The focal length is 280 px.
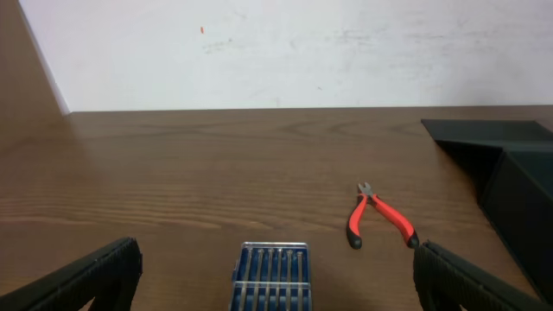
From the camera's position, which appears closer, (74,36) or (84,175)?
(84,175)

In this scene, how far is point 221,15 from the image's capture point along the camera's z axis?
1.750 feet

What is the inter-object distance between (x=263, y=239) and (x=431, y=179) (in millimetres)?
248

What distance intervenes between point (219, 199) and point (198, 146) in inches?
6.27

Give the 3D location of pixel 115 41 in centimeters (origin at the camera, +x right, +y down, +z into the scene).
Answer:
(-34.1, -24.0, 57.9)

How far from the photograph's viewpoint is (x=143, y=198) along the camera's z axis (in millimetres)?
385

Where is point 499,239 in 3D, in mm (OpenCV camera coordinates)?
(234, 89, 293)

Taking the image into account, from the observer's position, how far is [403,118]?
547mm

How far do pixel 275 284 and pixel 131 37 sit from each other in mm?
566

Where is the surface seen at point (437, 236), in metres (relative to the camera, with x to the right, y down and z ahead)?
(0.172, 0.087, 0.303)

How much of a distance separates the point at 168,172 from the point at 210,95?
0.808 feet

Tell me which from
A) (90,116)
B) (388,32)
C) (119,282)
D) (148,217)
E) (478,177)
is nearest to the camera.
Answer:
(119,282)

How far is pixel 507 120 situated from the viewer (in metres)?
0.510

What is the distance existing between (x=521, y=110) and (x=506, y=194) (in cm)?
38.2

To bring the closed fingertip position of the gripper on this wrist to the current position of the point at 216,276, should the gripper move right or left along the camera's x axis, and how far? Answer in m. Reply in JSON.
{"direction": "left", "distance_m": 0.061}

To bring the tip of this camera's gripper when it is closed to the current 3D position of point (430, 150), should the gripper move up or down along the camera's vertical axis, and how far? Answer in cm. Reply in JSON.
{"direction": "up", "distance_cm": 4.2}

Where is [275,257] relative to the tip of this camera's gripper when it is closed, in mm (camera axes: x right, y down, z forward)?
(-3, 68, 187)

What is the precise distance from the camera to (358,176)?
0.401m

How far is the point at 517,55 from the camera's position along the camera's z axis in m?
0.520

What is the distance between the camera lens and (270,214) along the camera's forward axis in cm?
34.5

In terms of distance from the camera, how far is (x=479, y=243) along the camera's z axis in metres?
0.291

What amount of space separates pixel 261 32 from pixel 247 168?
282 millimetres

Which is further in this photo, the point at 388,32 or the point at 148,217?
the point at 388,32

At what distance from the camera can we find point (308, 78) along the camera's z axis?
58.1 cm

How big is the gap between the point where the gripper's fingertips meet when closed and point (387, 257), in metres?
0.229

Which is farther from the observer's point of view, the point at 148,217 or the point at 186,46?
the point at 186,46

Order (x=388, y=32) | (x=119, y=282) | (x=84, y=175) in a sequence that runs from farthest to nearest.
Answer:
1. (x=388, y=32)
2. (x=84, y=175)
3. (x=119, y=282)
